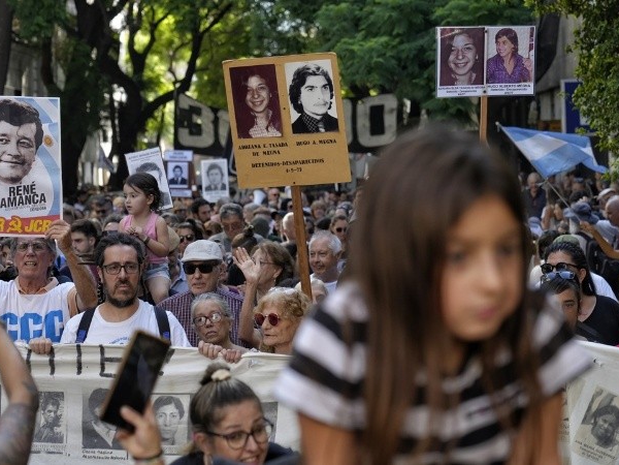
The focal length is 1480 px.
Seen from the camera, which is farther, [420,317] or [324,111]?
[324,111]

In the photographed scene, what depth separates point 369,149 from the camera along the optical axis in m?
28.8

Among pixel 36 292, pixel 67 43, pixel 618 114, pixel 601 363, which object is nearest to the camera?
pixel 601 363

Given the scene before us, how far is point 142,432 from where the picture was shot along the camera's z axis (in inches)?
125

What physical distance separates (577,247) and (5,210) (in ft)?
11.8

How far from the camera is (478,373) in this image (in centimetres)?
249

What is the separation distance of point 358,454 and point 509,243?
423 millimetres

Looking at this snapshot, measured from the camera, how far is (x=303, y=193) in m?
31.9

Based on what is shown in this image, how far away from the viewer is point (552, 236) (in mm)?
11581

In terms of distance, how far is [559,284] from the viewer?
759 cm

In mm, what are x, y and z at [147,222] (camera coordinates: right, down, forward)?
(-1209, -73, 11040)

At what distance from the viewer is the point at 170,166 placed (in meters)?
25.2

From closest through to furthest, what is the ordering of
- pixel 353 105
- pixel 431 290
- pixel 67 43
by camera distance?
1. pixel 431 290
2. pixel 353 105
3. pixel 67 43

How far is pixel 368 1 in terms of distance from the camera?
31258mm

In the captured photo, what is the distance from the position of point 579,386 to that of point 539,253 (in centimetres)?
504

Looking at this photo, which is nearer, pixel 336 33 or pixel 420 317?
pixel 420 317

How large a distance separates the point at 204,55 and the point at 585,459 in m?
46.5

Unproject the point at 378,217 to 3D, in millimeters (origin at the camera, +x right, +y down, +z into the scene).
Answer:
(111, -24, 2398)

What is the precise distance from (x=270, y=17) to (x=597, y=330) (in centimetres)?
2929

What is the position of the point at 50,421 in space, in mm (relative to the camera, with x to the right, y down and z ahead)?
(-1260, 915, 7212)

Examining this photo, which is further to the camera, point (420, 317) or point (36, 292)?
point (36, 292)

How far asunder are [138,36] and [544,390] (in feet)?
200

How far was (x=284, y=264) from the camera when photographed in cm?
1026
